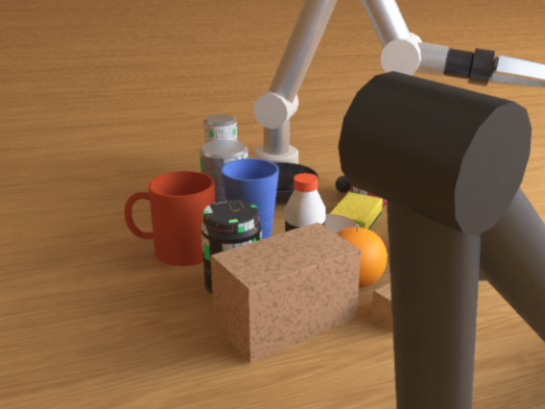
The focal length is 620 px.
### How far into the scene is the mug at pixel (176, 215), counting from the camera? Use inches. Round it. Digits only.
33

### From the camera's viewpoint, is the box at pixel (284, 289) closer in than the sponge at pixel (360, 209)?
Yes.

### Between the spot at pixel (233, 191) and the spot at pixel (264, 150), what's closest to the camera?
spot at pixel (233, 191)

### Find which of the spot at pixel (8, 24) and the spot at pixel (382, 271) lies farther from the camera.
spot at pixel (8, 24)

